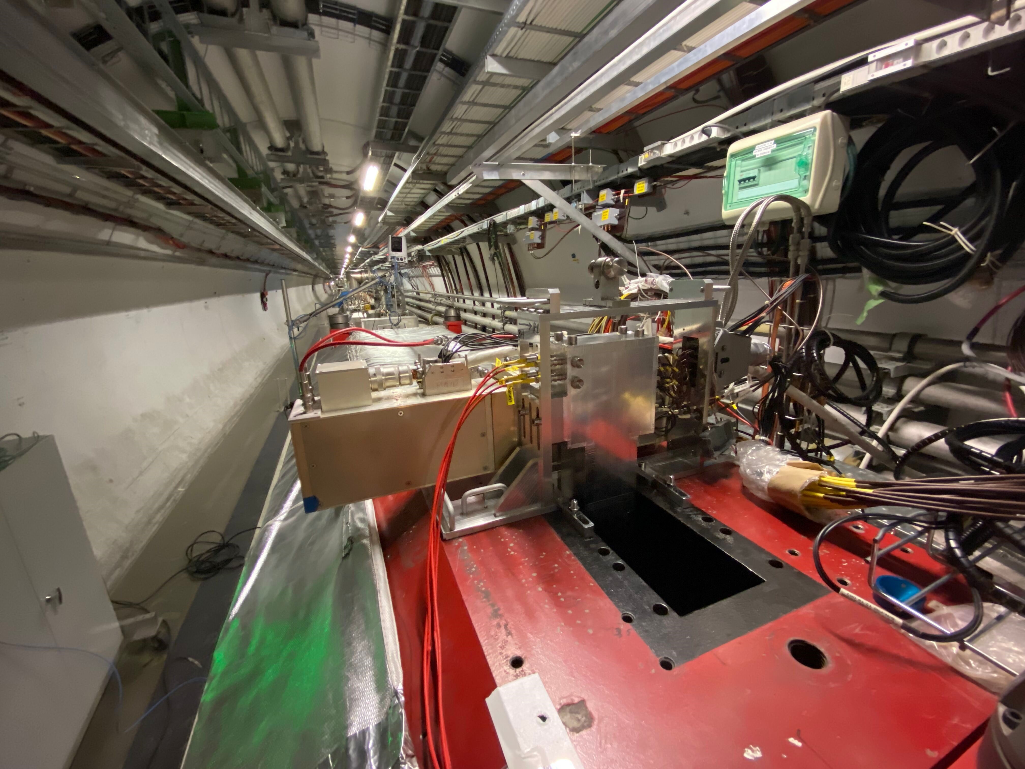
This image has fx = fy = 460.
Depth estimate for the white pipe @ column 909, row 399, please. Roughly 123.6 centimeters.
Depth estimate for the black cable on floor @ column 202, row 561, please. Roughly 167.4 centimeters.
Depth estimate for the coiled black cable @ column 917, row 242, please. Roughly 110.5 centimeters.
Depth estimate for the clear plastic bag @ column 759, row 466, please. Roughly 101.4 centimeters.
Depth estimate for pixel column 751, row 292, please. Roughly 171.9 centimeters.
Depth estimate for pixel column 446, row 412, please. Roughly 112.0 centimeters.
